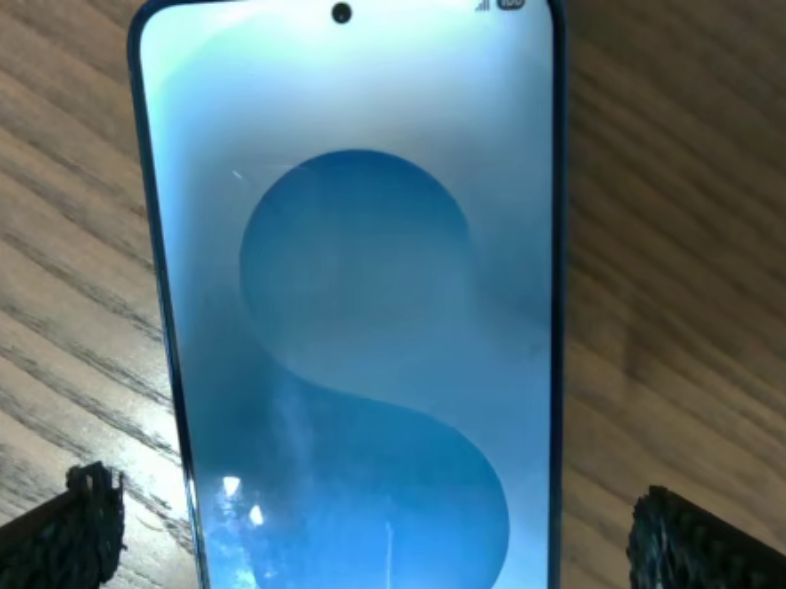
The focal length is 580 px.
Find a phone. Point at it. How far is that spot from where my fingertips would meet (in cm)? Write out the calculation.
Where the fingertips would meet: pixel (368, 525), depth ≈ 9.5 cm
Phone: pixel (352, 121), depth ≈ 10.6 cm
Ahead = object depth − fingertip depth = 10.6 − 9.5 = 1.1 cm
Right of the fingertips ≈ -0.3 cm
Down from the fingertips ≈ -7.0 cm
Distance = √(ahead² + right² + down²) = √(1.1² + (-0.3)² + (-7.0)²) = 7.1 cm
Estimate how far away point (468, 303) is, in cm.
11.1
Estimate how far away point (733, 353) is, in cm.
12.1
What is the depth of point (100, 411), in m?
0.125
